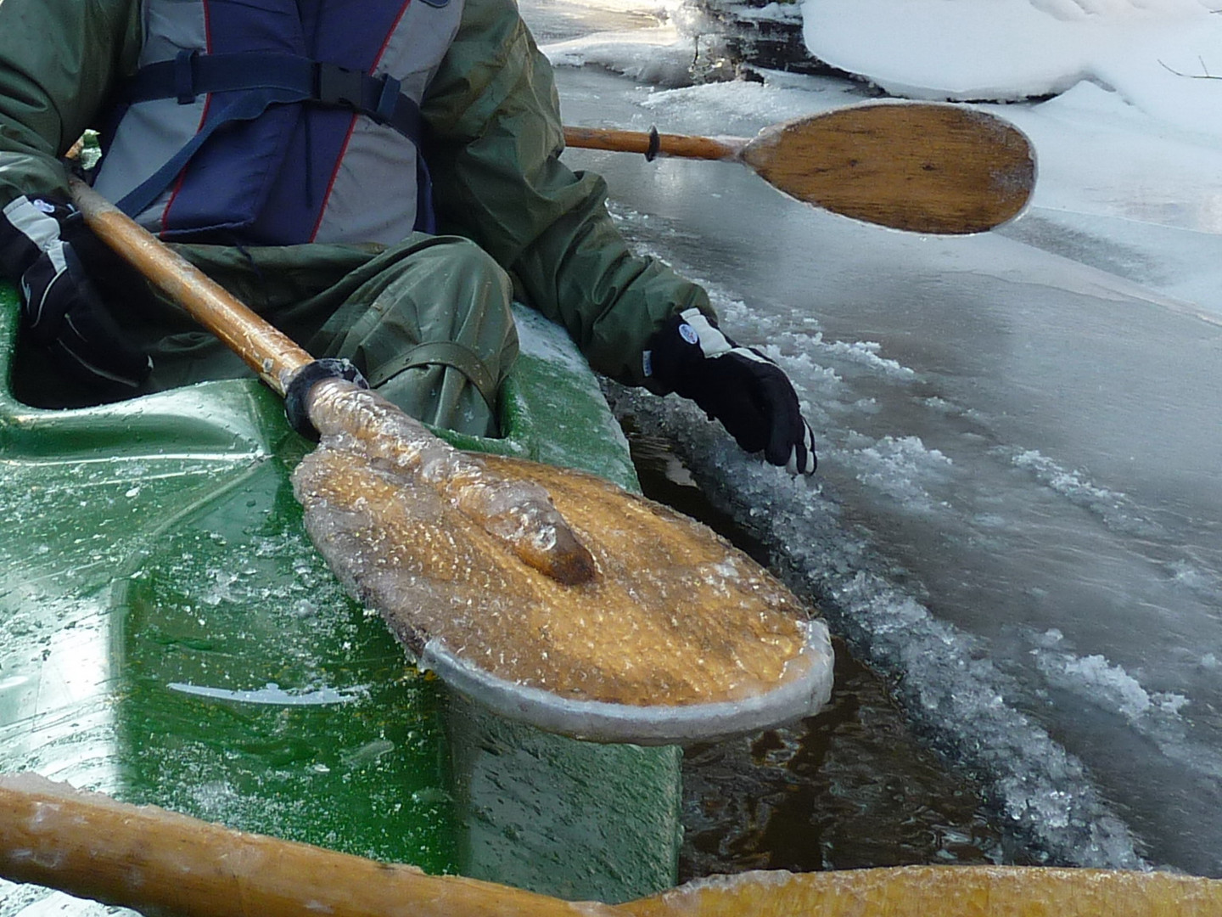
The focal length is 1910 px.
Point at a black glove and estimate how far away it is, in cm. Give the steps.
Pixel: (733, 389)
Edges: (663, 329), (816, 460)
Size in pixels = sqrt((816 - 663)**2 + (460 - 329)**2) = 201 px
Physical size ~ 25.8 cm
Distance = focal length * physical size / size in pixels = 1910 * 25.8 / 201 = 245.2 cm
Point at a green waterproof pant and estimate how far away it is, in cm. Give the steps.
Pixel: (353, 318)
Edges: (30, 362), (514, 333)
Size in pixels = sqrt((514 - 30)**2 + (362 - 333)**2) = 485 px
Physical size ~ 52.5 cm
Distance = focal length * physical size / size in pixels = 1910 * 52.5 / 485 = 206.8 cm
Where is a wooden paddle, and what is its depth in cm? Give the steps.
Pixel: (518, 561)
Edges: (72, 188), (781, 720)
Size in pixels = sqrt((781 - 72)**2 + (720 - 188)**2) = 886 px
Physical size ~ 71.2 cm
Distance = focal length * physical size / size in pixels = 1910 * 71.2 / 886 = 153.5 cm
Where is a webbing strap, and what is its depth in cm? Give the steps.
Pixel: (264, 94)
Edges: (125, 99), (418, 109)
Size in pixels = sqrt((418 - 125)**2 + (109 - 99)**2) = 293 px
Physical size ~ 34.3 cm
Distance = focal length * physical size / size in pixels = 1910 * 34.3 / 293 = 223.6 cm
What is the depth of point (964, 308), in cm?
328.2
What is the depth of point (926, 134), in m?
2.854
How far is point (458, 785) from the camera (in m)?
1.533
